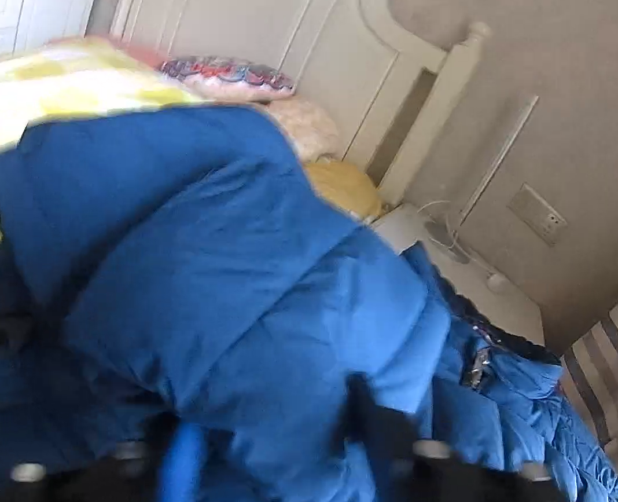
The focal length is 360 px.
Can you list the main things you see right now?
A blue puffy jacket, a bed with a headboard, pillows, a yellow and white checked cover, a bedside table, a wall socket
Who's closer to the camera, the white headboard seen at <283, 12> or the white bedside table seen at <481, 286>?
It looks like the white bedside table is nearer.
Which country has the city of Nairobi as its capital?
Kenya
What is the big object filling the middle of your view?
It is a blue puffy, quilted jacket.
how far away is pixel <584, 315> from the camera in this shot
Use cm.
That's 79.1 centimeters.
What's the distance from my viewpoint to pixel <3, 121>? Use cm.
Depth: 19.6 centimeters.
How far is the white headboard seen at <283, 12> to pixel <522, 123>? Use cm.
That's roughly 76.1 centimeters.
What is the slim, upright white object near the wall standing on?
The white bedside table
